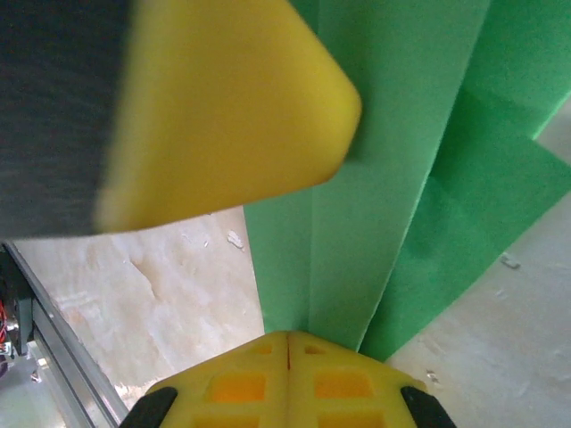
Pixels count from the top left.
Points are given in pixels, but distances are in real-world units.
1. Compute the norm of the vector from point x=156, y=266 to point x=414, y=253.
108 millimeters
2. Point x=260, y=364 closer than point x=145, y=386? Answer yes or no.
Yes
3. What distance is point x=488, y=316 from the camera at?
63 millimeters
4. Find the real distance, not the image one, between point x=202, y=287 and point x=488, y=316.
88 millimeters
5. What's the difference between how far point x=202, y=287 is and how far point x=414, y=253 is from the camera?
54 millimeters
6. Estimate how far from the lens point x=156, y=266 is.
142 millimeters
7. Straight-line distance, point x=409, y=318 to point x=145, y=386?
141 millimeters
8. Camera distance of point x=409, y=318?
72 millimeters
